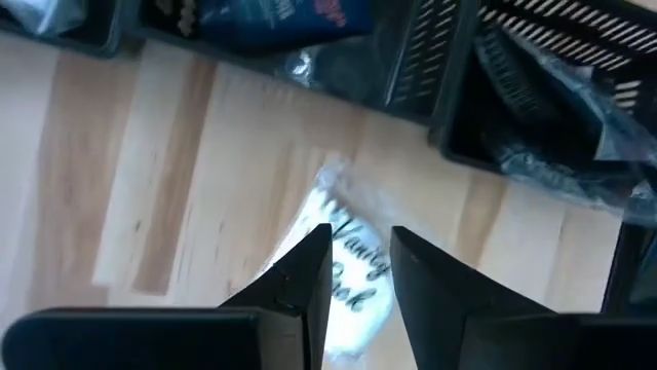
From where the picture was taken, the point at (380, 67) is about 8.6 inches away.
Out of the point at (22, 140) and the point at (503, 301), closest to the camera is the point at (503, 301).
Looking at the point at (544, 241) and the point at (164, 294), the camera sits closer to the point at (164, 294).
